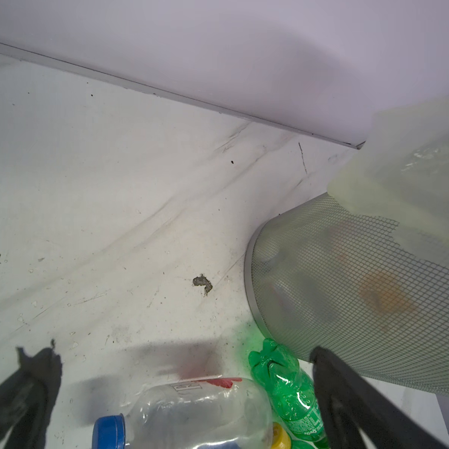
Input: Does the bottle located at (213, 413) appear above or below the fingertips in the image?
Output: Below.
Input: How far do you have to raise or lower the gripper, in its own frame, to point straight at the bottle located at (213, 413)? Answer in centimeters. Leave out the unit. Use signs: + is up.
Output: -18.7
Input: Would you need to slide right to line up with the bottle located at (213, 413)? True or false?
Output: True.
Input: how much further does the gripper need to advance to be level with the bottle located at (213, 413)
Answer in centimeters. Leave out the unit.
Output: 8.1
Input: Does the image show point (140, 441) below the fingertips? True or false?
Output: True.
